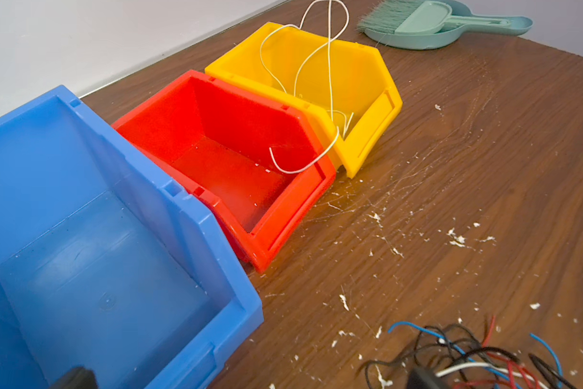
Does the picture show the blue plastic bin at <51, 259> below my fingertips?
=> no
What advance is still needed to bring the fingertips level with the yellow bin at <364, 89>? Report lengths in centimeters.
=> approximately 31.0 cm
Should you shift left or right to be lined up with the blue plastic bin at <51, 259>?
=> left
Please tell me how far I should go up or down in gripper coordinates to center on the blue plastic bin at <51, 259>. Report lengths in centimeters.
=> 10.5 cm down
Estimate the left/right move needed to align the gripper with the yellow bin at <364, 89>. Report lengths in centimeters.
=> 13.5 cm right
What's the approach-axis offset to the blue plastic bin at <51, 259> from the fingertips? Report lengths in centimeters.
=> approximately 18.6 cm
